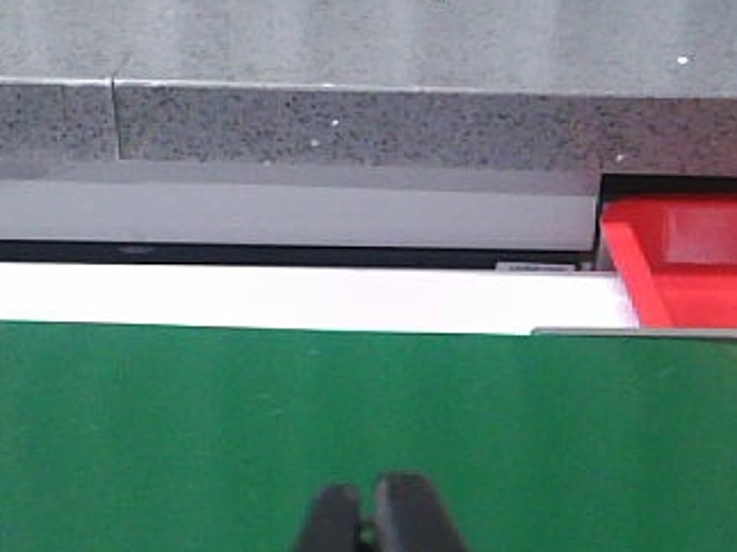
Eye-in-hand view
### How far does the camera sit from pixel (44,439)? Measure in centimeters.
30.9 centimeters

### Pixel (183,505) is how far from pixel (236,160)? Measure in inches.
10.0 inches

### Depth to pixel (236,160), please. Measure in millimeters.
515 millimeters

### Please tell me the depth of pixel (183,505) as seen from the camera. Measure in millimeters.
286 millimeters

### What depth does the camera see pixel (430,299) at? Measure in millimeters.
524 millimeters

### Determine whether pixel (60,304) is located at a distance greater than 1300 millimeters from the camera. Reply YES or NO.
NO

